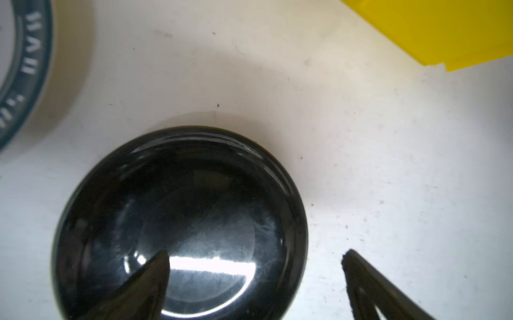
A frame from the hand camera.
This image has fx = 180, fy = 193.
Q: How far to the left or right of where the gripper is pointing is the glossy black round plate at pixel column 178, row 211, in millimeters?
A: Left 51mm.
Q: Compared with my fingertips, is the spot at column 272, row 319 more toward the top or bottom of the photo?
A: Bottom.
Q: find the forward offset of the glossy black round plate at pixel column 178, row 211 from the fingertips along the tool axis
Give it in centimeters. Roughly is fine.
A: 3cm.
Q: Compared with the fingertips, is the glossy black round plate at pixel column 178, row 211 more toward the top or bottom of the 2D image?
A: Top.
